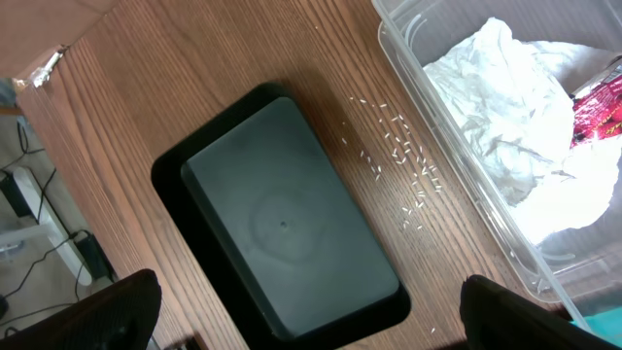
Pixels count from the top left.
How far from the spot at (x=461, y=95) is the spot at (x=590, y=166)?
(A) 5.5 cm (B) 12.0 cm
B
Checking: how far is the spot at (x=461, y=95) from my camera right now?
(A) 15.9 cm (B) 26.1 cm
B
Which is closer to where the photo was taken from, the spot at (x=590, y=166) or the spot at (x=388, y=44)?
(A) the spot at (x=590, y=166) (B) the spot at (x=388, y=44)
A
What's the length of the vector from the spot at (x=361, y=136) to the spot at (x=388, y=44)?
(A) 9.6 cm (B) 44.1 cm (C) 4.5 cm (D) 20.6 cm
A
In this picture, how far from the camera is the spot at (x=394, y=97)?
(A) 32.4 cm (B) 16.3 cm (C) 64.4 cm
A
